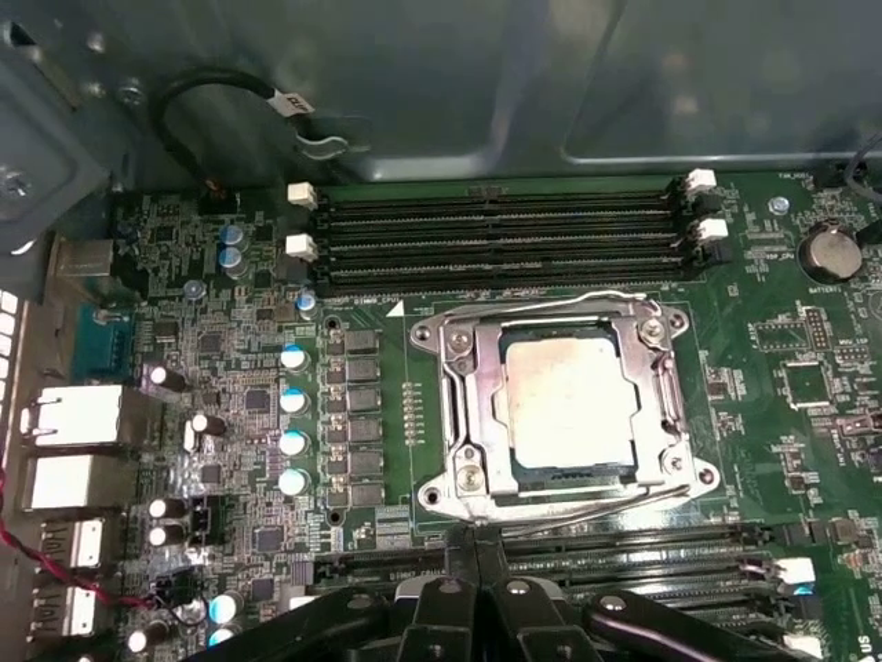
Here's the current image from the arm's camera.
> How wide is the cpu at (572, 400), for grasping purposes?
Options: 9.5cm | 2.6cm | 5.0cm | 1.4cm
5.0cm
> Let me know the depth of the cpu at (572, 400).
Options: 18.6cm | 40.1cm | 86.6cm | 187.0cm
18.6cm
